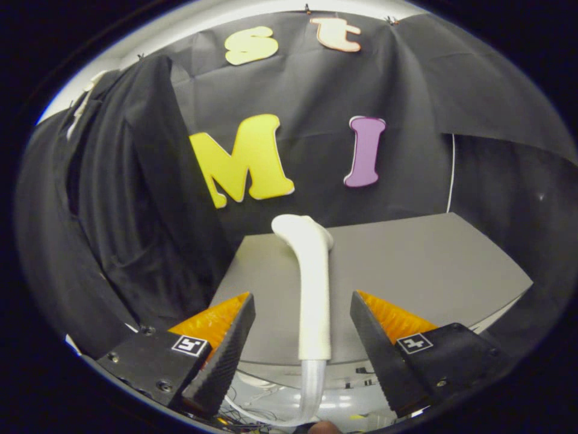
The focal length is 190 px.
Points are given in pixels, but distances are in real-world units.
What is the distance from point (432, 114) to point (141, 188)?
844 mm

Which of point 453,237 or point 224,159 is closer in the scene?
point 453,237

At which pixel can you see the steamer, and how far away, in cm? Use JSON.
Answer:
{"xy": [313, 283], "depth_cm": 20.4}

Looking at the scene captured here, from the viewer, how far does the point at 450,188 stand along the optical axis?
560 mm

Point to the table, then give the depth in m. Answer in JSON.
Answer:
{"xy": [425, 271], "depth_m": 0.226}

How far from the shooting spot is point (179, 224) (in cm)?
23.1

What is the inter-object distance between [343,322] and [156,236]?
258 mm

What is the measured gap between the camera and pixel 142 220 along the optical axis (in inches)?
7.44

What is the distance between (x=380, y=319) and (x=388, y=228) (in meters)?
0.318

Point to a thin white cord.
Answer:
(452, 175)

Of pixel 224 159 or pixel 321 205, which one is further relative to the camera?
pixel 321 205

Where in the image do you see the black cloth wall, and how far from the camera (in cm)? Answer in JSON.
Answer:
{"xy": [413, 96], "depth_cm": 45.2}

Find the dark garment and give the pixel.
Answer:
[136, 198]

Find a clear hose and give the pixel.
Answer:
(312, 386)

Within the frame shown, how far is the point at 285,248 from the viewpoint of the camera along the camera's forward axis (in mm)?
366

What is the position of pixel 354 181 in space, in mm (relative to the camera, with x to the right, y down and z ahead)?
(234, -147, 663)

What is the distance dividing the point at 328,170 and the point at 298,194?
0.143m

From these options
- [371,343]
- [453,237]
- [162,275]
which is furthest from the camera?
[453,237]

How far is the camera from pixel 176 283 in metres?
0.230

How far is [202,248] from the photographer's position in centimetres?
27.0

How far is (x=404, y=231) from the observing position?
0.343 metres

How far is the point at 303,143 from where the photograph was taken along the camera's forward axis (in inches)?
23.44

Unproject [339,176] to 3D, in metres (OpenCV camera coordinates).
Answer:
(0.175, -0.162, 0.654)
